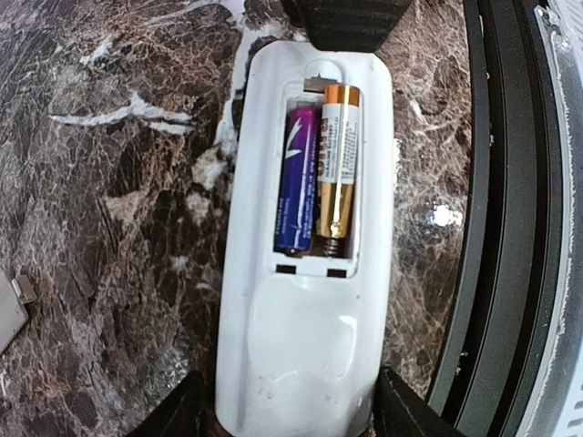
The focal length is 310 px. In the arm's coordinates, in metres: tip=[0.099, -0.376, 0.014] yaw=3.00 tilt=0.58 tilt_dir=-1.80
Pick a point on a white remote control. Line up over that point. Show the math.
White remote control: pixel (305, 319)
Where the gripper would land: (291, 385)
Offset right in the image ≈ 0.003 m
Offset up in the image ≈ 0.026 m
Image right, in the arm's axes = (cos(yaw), sin(yaw)) = (cos(3.00), sin(3.00)) = (-0.990, 0.141)
Image up, in the arm's axes = (-sin(yaw), cos(yaw)) = (-0.141, -0.990)
Move = offset right × image right + offset up × image up = 0.003 × (-0.990, 0.141) + 0.026 × (-0.141, -0.990) = (-0.007, -0.025) m
Goal = tip + move = (0.099, -0.376) + (-0.007, -0.025) = (0.092, -0.401) m
Distance to move = √((-0.007)² + (-0.025)²) = 0.026 m
Lined up before moving (within 0.02 m)? 0.026 ≥ 0.02, so no
